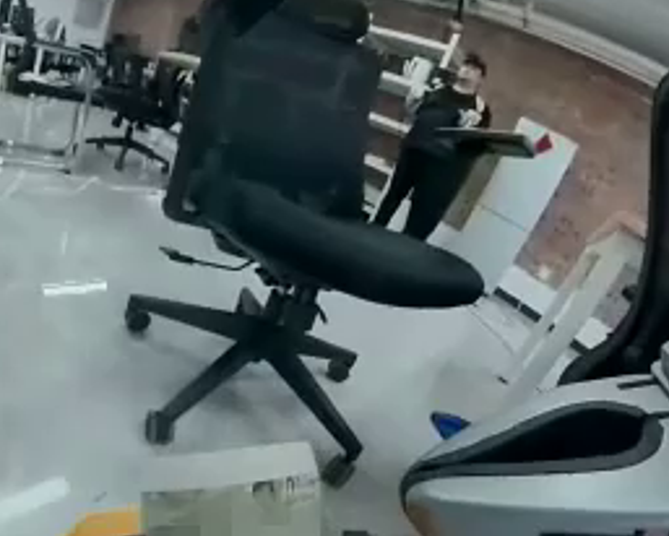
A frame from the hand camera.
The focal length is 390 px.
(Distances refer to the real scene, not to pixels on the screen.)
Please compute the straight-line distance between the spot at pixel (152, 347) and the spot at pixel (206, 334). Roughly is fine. 186mm
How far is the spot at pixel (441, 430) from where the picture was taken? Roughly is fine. 1150mm
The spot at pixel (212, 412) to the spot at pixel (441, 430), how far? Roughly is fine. 728mm
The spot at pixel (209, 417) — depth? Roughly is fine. 755mm
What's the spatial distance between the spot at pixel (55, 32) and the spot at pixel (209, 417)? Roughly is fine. 6466mm
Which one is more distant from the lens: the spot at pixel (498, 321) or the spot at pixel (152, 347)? the spot at pixel (498, 321)
